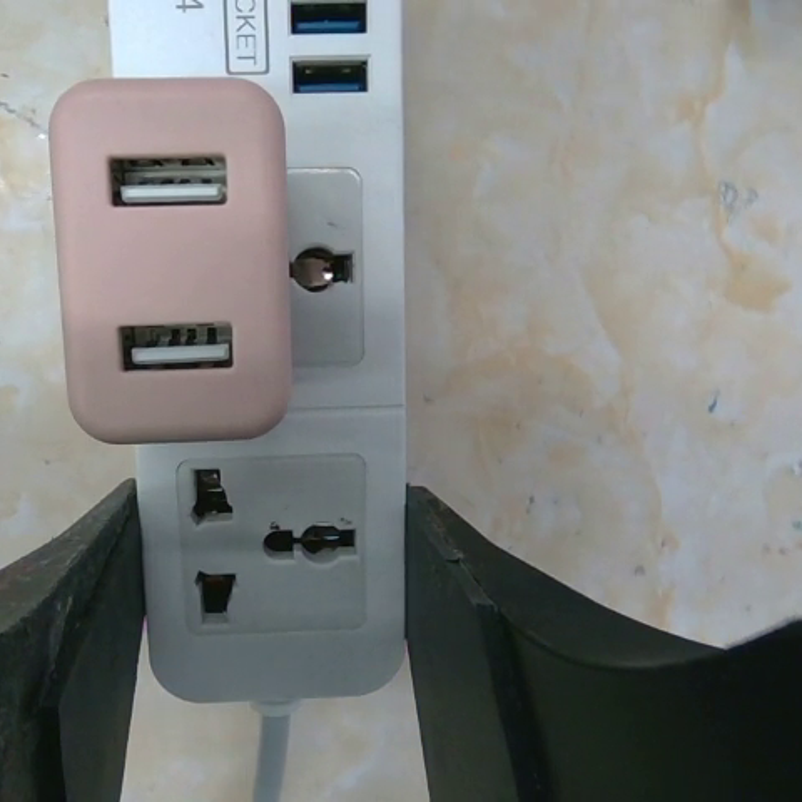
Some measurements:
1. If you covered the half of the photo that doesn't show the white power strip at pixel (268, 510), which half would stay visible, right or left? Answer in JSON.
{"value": "left"}
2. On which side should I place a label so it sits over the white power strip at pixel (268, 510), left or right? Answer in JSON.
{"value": "left"}
